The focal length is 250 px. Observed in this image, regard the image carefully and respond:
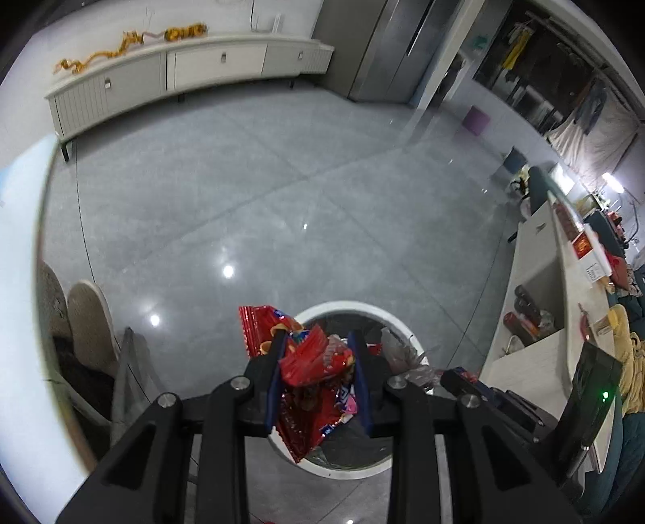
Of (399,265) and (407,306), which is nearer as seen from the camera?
(407,306)

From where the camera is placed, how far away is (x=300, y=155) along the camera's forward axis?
94.6 cm

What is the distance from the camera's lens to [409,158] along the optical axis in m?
1.226

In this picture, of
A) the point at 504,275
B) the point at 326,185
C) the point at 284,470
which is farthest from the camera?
the point at 504,275

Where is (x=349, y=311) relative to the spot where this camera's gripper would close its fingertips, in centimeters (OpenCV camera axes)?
(4.3, 2.2, 21.8)

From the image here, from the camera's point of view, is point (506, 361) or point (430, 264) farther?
point (430, 264)

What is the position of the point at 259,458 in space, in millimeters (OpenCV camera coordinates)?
(-126, 391, 401)

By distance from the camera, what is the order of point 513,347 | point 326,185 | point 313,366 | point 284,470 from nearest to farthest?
point 313,366 < point 284,470 < point 513,347 < point 326,185

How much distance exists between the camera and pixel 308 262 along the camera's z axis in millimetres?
686

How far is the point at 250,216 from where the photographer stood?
2.339 ft

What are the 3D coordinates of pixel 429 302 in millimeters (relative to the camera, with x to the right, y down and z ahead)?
(348, 98, 729)

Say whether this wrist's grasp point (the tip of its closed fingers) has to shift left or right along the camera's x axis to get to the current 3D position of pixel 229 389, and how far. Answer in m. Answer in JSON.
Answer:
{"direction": "left", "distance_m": 0.029}

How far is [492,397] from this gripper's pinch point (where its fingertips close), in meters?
0.161

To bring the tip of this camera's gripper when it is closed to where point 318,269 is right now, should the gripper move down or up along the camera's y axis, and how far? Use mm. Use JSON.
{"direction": "up", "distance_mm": 40}

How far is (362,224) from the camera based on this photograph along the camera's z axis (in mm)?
820

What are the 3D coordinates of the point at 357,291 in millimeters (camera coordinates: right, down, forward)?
(105, 55, 677)

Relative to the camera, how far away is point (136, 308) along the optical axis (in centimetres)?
48.3

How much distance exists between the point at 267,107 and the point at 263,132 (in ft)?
1.100

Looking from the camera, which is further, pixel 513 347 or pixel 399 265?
pixel 399 265

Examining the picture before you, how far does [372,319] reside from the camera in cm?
35.4

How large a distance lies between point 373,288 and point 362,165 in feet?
2.051

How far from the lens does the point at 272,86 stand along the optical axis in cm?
136.3

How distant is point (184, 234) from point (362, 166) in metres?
0.791

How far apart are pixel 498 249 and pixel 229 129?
145.5cm

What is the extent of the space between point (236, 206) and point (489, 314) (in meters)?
0.991

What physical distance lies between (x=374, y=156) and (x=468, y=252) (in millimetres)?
633

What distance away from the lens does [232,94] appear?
1.171 meters
